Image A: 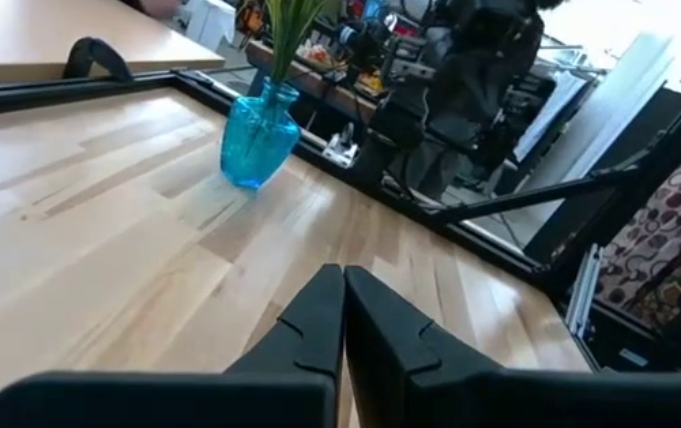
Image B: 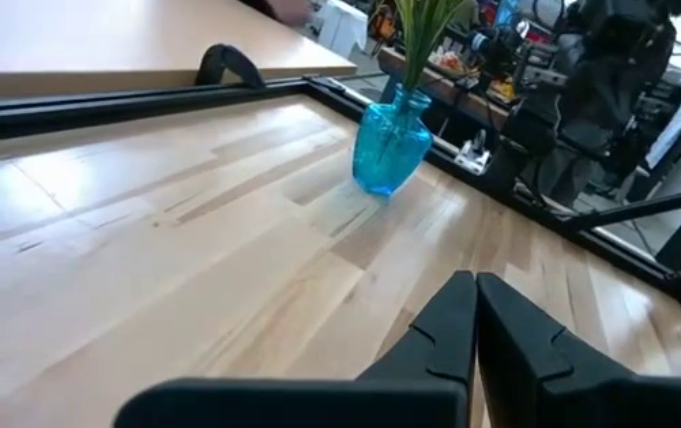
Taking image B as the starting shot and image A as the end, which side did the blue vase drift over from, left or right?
right

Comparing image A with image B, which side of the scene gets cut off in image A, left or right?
left

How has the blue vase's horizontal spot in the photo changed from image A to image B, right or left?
right

